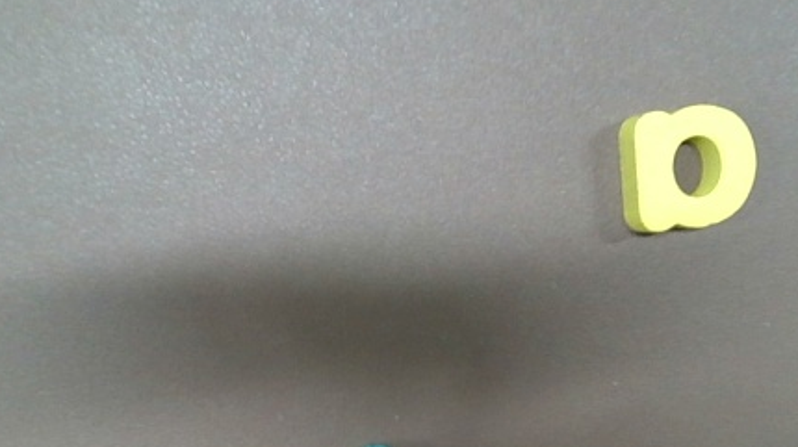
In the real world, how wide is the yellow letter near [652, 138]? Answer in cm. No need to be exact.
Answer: 3 cm or so.
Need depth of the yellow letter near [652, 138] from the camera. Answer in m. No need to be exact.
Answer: Its depth is about 0.14 m.
